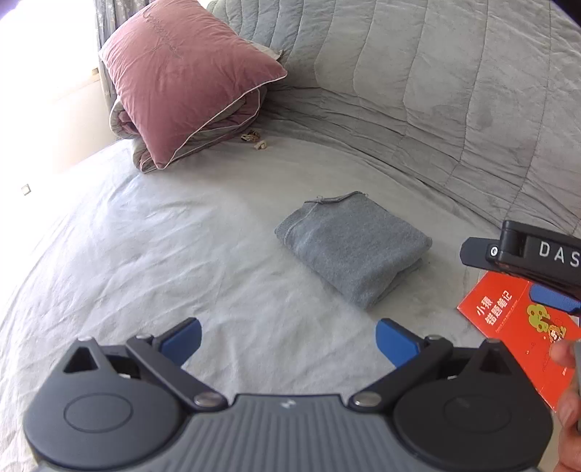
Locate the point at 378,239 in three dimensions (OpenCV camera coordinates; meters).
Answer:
(0.121, -0.021, 0.350)

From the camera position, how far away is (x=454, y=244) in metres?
0.40

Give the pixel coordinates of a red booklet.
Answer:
[523, 334]

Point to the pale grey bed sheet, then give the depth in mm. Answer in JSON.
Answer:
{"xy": [163, 254], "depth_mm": 459}

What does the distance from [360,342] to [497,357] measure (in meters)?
0.26

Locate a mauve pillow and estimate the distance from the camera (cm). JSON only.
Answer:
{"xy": [182, 80], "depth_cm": 51.4}

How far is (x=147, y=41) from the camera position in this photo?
19.33 inches

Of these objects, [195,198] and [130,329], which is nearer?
[130,329]

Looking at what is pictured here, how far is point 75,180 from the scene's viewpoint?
0.83m

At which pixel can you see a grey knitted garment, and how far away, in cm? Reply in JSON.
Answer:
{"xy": [352, 247], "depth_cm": 34.8}

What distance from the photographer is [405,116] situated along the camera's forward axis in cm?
47.6

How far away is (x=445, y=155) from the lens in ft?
1.44

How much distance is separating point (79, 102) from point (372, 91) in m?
2.25

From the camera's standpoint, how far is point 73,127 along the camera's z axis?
59.24 inches

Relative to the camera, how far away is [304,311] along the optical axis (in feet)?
1.17

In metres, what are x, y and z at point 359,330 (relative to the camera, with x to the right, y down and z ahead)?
(0.089, 0.096, 0.326)

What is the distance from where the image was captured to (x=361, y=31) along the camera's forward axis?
454 millimetres

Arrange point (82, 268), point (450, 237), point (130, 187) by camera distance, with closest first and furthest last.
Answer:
1. point (450, 237)
2. point (82, 268)
3. point (130, 187)

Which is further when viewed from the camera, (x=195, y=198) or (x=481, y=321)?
(x=195, y=198)

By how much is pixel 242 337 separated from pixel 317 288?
12.4cm

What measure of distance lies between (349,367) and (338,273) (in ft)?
0.38
